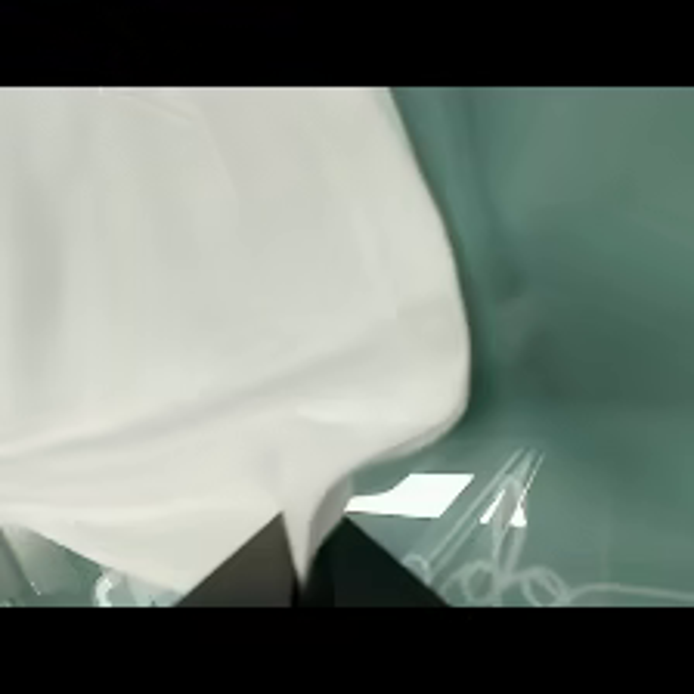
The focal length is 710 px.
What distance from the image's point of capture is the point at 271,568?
0.485 ft

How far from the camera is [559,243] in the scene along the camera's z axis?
0.441 feet

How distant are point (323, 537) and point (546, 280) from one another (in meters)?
0.08

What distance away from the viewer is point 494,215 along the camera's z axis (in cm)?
14.0

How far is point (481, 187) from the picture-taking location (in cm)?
13.9

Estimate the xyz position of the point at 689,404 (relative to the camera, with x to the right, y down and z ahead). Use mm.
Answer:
(73, 4, 134)

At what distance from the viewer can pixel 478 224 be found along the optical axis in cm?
14.3

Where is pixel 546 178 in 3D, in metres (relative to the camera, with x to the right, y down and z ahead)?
(0.045, -0.038, 0.130)

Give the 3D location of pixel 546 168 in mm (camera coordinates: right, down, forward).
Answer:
(45, -40, 130)

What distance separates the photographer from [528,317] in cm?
14.7

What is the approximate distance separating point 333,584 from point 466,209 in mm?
85

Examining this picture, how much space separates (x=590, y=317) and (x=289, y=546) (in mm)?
80

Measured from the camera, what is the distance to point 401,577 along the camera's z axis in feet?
0.47

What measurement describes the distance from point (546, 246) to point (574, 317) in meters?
0.02

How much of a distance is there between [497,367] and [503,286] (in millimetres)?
20

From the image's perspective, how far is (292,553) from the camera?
16.0 centimetres

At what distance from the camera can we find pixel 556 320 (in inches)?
5.64
